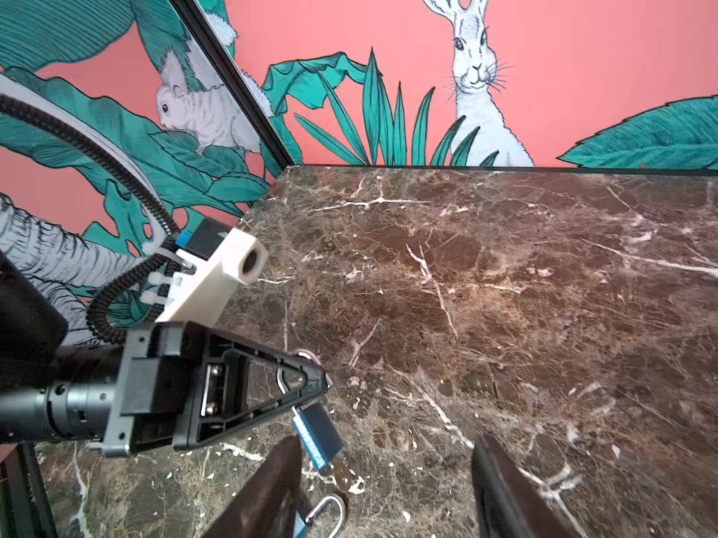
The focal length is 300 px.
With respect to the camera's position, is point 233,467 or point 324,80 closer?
point 233,467

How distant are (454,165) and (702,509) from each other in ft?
1.672

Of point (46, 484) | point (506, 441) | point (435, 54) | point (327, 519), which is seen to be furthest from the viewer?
point (46, 484)

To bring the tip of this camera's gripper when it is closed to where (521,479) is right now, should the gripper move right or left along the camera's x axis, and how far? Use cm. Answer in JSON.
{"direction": "right", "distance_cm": 3.0}

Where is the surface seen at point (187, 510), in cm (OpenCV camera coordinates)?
(-19.5, 26.0, 35.5)

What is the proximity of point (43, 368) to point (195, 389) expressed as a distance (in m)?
0.090

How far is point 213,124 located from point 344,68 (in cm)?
34.5

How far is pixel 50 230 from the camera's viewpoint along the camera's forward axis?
0.553 meters

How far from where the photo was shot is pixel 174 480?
0.387 meters

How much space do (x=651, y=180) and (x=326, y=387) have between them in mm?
447

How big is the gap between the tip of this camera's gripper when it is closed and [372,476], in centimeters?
24.1

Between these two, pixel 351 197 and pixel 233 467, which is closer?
pixel 233 467

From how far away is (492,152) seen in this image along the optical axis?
1.645 ft

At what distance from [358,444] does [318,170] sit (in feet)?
1.878

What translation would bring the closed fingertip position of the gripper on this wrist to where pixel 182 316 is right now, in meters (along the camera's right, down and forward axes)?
(-0.125, -0.023, 0.121)

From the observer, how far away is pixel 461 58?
42.9 centimetres

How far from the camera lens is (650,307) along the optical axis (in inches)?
10.59

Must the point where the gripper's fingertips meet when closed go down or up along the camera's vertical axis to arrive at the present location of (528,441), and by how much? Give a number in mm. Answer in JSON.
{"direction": "down", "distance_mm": 90}

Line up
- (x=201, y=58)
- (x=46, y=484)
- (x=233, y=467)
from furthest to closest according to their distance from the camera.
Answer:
(x=201, y=58)
(x=46, y=484)
(x=233, y=467)

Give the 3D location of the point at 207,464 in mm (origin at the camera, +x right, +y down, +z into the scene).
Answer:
(-185, 226, 381)

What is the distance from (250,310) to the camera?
0.524 metres

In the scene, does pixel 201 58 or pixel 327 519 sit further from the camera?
pixel 201 58

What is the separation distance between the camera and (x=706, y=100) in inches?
12.20

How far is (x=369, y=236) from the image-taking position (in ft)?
1.670

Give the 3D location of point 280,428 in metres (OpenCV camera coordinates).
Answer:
(-0.092, 0.180, 0.367)

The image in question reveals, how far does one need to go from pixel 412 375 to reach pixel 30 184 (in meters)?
0.654

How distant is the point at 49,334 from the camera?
0.190 metres
